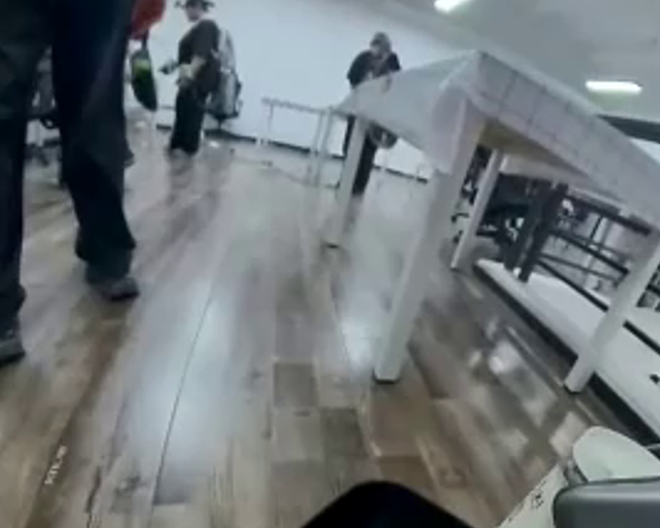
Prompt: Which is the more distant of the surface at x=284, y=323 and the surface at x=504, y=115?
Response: surface at x=284, y=323

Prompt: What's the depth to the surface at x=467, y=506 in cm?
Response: 55.6

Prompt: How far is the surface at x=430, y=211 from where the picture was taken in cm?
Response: 76.7

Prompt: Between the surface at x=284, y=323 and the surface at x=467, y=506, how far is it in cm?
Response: 73.6

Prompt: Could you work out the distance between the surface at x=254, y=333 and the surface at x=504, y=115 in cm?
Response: 79.6

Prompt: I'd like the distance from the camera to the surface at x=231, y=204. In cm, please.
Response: 237.5

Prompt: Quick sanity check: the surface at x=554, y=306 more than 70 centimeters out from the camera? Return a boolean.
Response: true

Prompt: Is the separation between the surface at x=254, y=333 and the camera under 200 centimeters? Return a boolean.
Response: true

